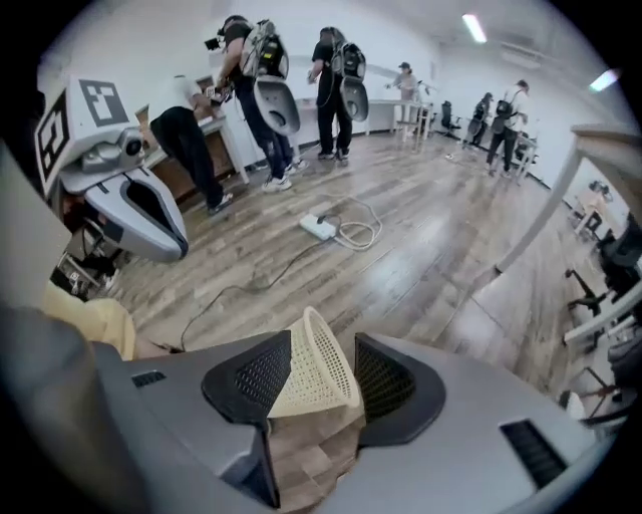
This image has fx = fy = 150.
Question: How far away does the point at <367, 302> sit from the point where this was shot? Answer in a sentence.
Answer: It's about 22.2 in away.

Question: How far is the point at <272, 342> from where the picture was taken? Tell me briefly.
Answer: Roughly 3.4 in.

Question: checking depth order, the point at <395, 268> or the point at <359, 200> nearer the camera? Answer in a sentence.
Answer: The point at <395, 268> is closest.

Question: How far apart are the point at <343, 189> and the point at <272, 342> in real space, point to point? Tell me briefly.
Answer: About 48.6 in, straight-line.

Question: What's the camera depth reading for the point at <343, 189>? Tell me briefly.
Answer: Close to 44.8 in.

